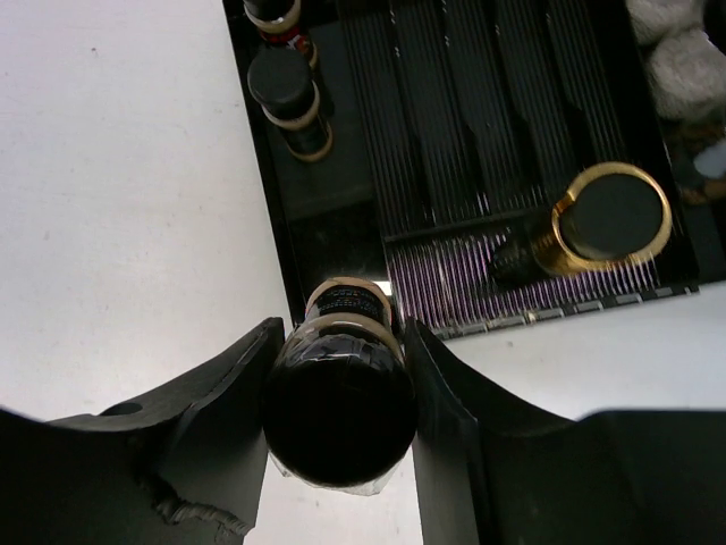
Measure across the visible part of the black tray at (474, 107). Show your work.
Real span ≈ 29.8 cm
Opposite edges: (263, 183), (652, 111)
Apparent span = √((652 - 263)² + (183 - 111)²) = 396 px
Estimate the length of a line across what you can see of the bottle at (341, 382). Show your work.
Real span ≈ 3.7 cm
Opposite edges: (263, 405), (403, 365)
Apparent span = √((403 - 263)² + (405 - 365)²) = 146 px
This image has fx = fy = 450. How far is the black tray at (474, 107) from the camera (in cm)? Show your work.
Distance from the camera = focal length × real span / apparent span = 450 × 29.8 / 396 = 33.9 cm
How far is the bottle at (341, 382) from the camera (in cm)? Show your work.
Distance from the camera = focal length × real span / apparent span = 450 × 3.7 / 146 = 11.4 cm
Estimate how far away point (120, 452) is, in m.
0.050
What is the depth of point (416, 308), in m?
0.346
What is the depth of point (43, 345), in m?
0.389
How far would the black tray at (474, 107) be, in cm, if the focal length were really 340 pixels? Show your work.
Distance from the camera = focal length × real span / apparent span = 340 × 29.8 / 396 = 25.6 cm
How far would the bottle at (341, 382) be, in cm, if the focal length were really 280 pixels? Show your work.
Distance from the camera = focal length × real span / apparent span = 280 × 3.7 / 146 = 7.1 cm
